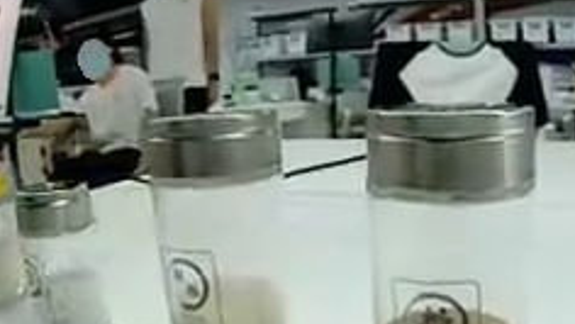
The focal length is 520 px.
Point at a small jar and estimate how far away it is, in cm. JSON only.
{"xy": [454, 171], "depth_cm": 13.5}
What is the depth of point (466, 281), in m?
0.140
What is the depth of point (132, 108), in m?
2.326
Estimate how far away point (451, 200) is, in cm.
13.6
